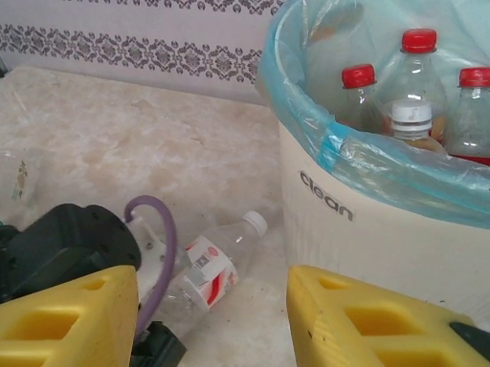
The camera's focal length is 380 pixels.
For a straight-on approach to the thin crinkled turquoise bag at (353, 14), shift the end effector 13.8 cm to the right and 2.6 cm up.
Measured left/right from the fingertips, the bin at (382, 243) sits 11.2 cm to the right.
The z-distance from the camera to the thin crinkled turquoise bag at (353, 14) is 35.7 cm.
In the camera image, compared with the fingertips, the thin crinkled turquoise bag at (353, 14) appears higher.
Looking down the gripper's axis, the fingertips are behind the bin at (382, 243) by 12.0 cm.
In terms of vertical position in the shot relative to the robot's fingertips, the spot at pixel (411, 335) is further down.
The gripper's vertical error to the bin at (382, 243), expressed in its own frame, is 9.2 cm down.
